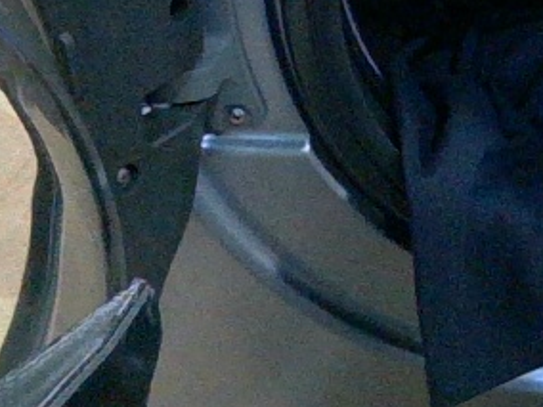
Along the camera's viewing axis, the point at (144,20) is 0.302 m out.
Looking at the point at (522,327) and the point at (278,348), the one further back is the point at (278,348).
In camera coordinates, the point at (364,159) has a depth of 0.408 m.
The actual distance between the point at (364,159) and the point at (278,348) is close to 0.142 m.
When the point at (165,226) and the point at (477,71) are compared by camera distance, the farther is the point at (477,71).
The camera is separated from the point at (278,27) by 0.362 m.
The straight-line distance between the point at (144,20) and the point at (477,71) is 0.286 m.
